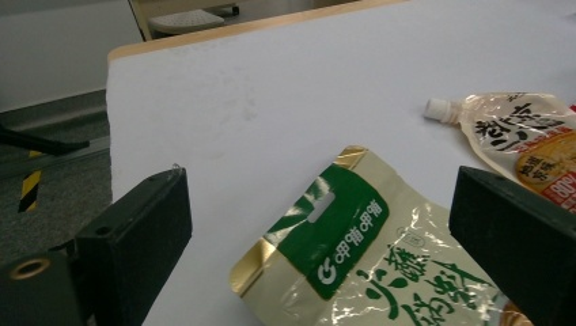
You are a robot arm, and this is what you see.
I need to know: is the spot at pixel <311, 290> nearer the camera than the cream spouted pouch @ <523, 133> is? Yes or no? Yes
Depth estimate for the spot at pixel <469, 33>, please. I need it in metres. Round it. The depth is 0.39 m.
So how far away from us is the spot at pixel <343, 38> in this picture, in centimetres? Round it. About 39 cm.
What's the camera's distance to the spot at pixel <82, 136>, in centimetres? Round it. It's roughly 123 cm from the lens.
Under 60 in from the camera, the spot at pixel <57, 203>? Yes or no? Yes
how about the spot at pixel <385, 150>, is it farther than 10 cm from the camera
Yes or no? Yes
